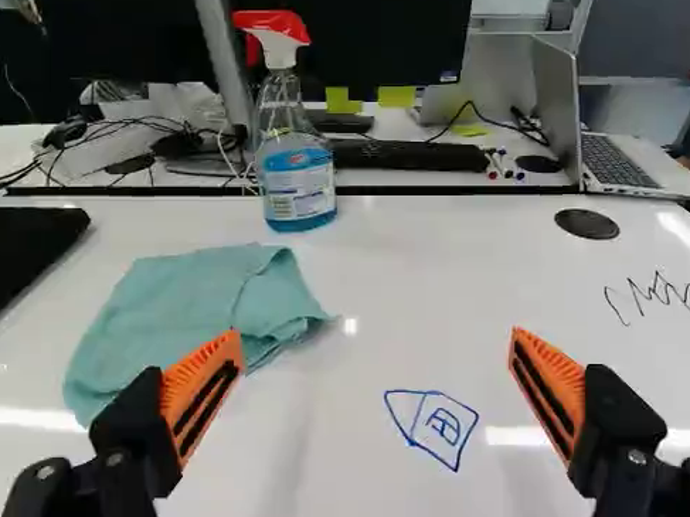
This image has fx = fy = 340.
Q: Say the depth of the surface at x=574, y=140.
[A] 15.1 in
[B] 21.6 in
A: [B]
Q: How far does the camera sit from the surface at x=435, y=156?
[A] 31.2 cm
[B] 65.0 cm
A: [B]
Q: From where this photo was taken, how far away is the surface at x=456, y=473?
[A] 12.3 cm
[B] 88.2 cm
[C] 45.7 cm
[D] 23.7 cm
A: [D]
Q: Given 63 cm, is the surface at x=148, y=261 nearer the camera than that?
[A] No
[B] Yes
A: [B]
